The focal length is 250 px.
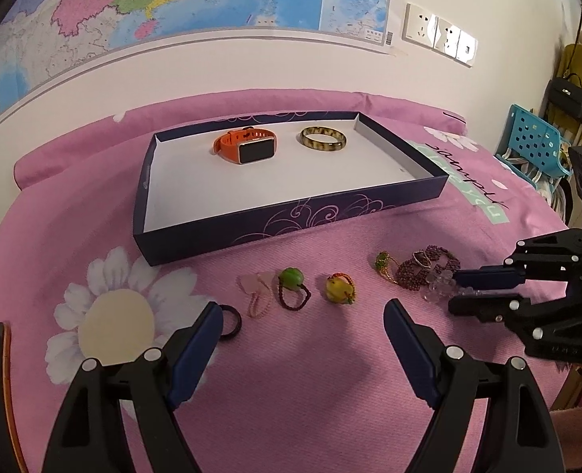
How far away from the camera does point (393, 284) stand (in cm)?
16.0

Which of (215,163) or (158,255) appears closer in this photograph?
(158,255)

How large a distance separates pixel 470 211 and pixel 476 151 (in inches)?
11.11

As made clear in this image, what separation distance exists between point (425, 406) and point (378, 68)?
20.20 inches

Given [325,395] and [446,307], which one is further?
[446,307]

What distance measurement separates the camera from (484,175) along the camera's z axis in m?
0.31

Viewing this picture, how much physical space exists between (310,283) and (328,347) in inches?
1.76

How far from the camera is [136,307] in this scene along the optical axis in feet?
0.43

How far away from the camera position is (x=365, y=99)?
0.40m

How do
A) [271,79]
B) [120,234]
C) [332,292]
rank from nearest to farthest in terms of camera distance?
[332,292] → [120,234] → [271,79]

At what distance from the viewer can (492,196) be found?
0.26 metres

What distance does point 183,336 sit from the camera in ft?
0.27

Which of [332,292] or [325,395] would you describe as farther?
[332,292]

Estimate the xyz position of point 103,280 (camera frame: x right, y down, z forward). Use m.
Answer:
(-0.140, 0.032, 0.141)

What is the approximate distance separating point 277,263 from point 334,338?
6.4cm

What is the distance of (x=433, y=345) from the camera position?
0.235 ft

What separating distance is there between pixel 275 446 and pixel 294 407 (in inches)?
0.96

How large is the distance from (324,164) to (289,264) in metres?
0.14

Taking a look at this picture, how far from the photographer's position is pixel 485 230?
0.21 metres

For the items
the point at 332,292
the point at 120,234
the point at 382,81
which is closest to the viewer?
the point at 332,292

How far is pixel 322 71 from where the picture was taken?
0.36 metres

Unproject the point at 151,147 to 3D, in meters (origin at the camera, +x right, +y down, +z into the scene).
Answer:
(-0.157, -0.099, 0.231)

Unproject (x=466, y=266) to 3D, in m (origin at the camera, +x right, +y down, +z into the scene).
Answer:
(0.152, 0.026, 0.174)
